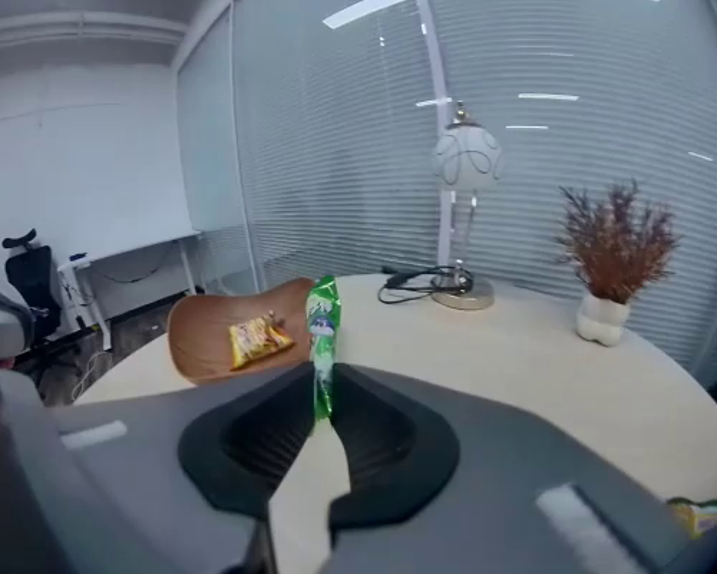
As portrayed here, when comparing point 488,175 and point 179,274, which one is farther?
point 179,274

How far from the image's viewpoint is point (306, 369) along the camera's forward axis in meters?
0.100

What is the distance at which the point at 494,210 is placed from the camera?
1.774ft

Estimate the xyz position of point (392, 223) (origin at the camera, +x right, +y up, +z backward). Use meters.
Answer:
(0.118, 0.214, -0.716)

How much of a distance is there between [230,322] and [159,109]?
2430 mm

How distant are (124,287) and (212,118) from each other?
1.707 meters

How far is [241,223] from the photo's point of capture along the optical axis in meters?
1.165

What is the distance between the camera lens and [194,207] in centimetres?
147.4

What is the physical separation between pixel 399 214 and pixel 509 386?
578mm

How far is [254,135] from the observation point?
0.864 m

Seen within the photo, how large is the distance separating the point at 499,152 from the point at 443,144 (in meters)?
0.098

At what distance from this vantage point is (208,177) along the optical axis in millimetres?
1204

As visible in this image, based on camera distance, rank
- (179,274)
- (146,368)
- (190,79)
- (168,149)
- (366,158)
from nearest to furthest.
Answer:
(146,368) < (366,158) < (190,79) < (168,149) < (179,274)

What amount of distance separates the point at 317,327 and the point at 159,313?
2.436 meters

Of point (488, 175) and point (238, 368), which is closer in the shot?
point (238, 368)

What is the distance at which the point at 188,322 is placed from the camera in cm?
27.7

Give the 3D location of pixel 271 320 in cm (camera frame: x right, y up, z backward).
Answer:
(-14.0, -5.8, -33.6)

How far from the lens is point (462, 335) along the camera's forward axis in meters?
0.366

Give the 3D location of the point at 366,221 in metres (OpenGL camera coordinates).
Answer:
(0.032, 0.234, -0.762)

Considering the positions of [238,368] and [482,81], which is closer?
[238,368]

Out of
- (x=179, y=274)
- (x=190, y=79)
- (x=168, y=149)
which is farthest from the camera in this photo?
(x=179, y=274)

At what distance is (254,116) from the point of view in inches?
32.11

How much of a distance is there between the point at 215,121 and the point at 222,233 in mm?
785
